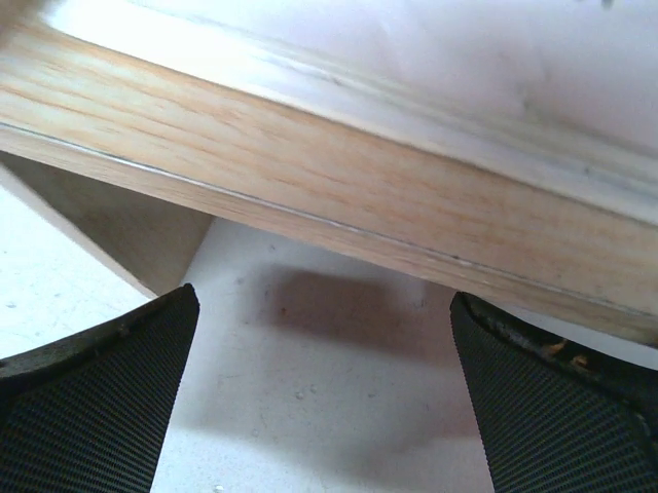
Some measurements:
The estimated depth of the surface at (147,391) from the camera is 11.1 cm.
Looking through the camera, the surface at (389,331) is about 18.2 cm away.
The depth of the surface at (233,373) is 17.4 cm.
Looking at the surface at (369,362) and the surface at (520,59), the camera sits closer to the surface at (520,59).
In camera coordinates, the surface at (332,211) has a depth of 6.7 cm.
